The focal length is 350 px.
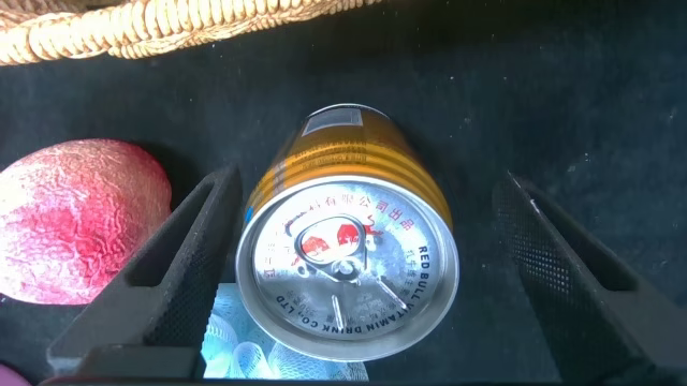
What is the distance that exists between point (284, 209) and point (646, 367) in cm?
7.9

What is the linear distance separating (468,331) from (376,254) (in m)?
0.15

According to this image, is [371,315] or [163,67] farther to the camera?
[163,67]

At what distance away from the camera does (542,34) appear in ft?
0.47

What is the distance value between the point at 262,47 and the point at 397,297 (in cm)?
11.6

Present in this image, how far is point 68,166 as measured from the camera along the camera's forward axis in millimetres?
128

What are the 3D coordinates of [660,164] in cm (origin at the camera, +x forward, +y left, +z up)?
(16.2, -15.0, 1.5)

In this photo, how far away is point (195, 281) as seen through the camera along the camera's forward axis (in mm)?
89

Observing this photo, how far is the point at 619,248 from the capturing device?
0.589ft

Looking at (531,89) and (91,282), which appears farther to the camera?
(531,89)

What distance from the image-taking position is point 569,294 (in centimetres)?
8.4

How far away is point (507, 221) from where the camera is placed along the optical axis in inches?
4.68

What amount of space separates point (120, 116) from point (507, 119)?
0.18 metres

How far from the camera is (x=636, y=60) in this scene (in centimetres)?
14.5

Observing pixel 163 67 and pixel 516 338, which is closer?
pixel 163 67

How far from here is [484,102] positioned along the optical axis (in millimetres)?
154

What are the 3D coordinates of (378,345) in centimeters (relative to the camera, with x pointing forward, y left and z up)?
(10.0, -1.1, -4.3)

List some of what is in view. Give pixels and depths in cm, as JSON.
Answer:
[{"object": "gold drink can", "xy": [346, 237], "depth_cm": 8.9}]
